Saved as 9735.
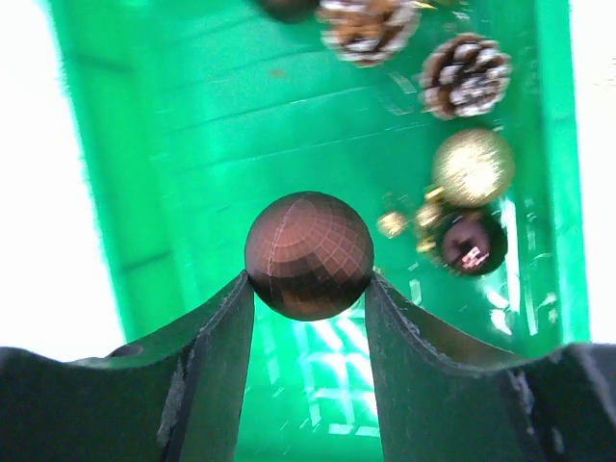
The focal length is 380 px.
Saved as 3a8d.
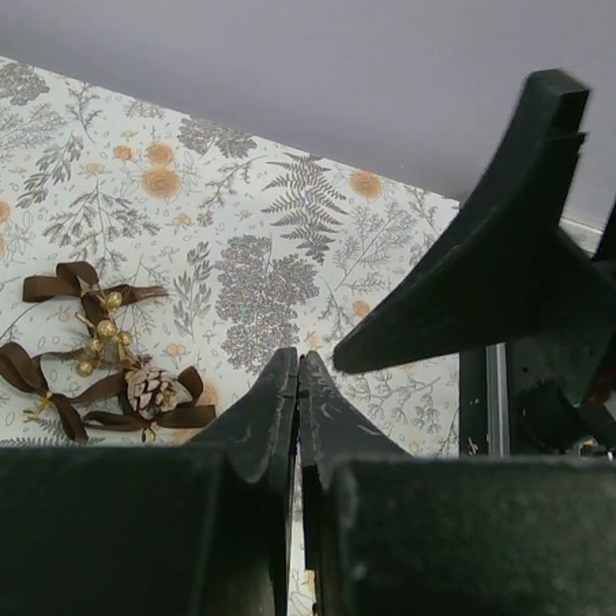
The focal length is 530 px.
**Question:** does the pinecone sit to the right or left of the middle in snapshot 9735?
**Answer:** Right

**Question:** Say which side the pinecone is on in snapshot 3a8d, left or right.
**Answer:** Left

